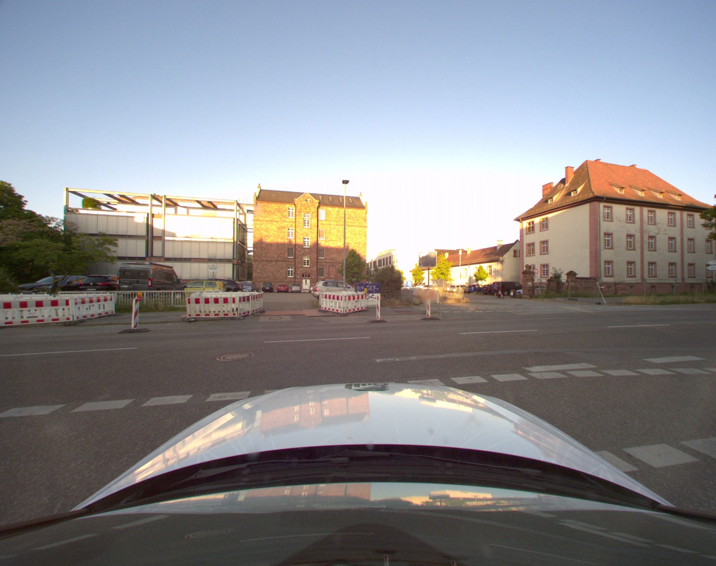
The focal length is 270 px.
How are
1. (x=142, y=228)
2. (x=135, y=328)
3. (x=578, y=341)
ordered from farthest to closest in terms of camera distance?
1. (x=142, y=228)
2. (x=135, y=328)
3. (x=578, y=341)

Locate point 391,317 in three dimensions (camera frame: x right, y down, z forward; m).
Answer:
(1.38, 1.74, 12.96)

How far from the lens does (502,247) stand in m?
49.0

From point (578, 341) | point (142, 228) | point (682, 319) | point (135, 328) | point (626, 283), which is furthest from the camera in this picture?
point (142, 228)

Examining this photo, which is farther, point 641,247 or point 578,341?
point 641,247

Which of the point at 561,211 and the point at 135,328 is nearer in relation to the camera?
the point at 135,328

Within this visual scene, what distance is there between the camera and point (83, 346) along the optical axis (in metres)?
6.54

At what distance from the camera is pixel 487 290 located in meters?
39.9

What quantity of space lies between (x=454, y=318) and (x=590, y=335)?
17.8ft

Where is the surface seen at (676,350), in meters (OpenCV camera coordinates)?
(7.02, 1.53, 6.01)

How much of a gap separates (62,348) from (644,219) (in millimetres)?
50977

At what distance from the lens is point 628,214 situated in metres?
32.7

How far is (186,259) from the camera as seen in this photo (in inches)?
1893

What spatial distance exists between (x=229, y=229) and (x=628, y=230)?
59.6m

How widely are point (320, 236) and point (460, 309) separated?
41933mm

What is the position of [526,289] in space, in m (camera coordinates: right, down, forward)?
(17.63, 0.90, 28.95)

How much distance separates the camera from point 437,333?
815 centimetres

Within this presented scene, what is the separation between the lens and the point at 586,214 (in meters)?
32.5

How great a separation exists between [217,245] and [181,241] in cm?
594

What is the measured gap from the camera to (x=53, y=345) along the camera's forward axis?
671 centimetres

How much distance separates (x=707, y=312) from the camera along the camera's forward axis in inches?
565

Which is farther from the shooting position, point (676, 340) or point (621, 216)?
point (621, 216)

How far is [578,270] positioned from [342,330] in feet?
121
